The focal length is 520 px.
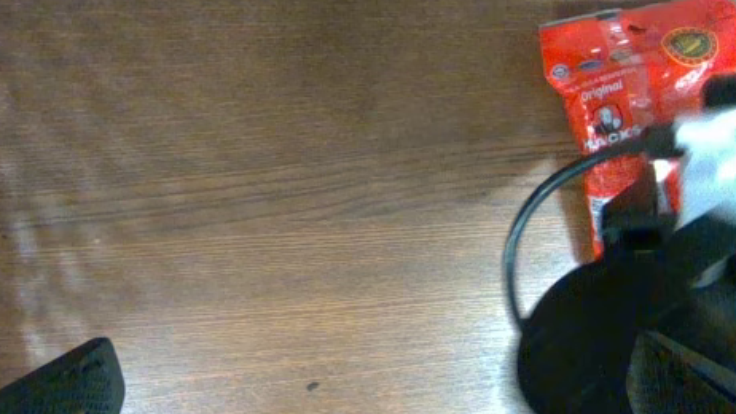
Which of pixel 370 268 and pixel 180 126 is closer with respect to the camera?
pixel 180 126

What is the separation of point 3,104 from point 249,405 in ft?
0.772

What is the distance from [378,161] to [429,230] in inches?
2.19

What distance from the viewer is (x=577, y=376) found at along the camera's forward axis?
0.130 meters

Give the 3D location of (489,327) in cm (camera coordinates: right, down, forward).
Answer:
(8.3, 8.1, 35.4)

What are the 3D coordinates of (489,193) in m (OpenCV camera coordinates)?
(0.077, -0.009, 0.327)

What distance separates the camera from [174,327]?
332 millimetres

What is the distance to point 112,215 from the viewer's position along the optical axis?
30.9cm

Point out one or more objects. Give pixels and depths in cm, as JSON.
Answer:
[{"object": "wooden table", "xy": [268, 132], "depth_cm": 30.4}, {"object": "glossy red pouch", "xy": [641, 70], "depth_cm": 27.4}]

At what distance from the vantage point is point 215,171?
0.308 metres

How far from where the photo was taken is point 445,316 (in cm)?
34.8

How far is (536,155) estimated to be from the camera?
0.323m

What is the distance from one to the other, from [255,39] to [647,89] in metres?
0.218

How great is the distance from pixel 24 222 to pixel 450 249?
256mm

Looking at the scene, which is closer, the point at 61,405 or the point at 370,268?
the point at 61,405

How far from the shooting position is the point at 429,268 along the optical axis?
0.338 m

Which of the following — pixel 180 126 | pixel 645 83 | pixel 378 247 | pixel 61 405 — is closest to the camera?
pixel 61 405

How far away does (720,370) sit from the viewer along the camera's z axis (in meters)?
0.076
